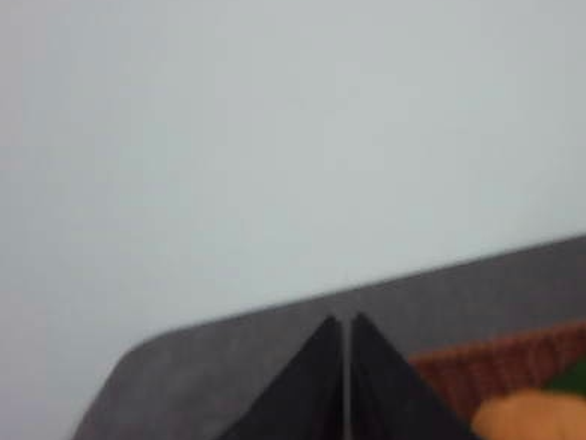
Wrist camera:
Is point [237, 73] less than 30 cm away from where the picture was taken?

No

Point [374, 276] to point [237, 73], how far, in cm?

~27.3 cm

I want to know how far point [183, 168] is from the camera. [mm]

~744 mm

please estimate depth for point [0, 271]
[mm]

~781 mm

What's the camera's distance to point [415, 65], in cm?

~70.7 cm

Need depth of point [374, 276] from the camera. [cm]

~77.8 cm

